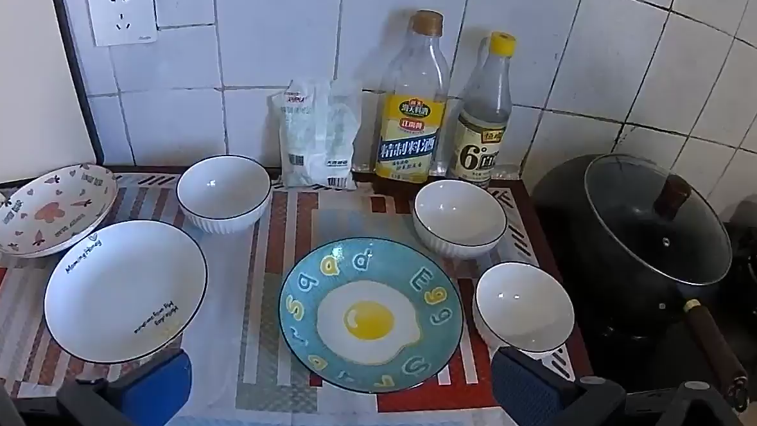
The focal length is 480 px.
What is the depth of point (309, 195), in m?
0.66
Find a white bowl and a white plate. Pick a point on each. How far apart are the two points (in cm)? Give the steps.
White bowl: pixel (224, 195), depth ≈ 61.3 cm
White plate: pixel (128, 288), depth ≈ 53.0 cm
Gap across the image ≈ 15.4 cm
Depth gap = 61.3 - 53.0 = 8.3 cm
Total distance = √(gap across the image² + depth gap²) = √(15.4² + 8.3²) = 17.5 cm
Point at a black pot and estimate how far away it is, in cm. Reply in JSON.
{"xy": [644, 244], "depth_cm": 51.6}
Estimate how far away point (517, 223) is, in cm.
65.8
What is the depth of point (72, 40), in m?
0.52
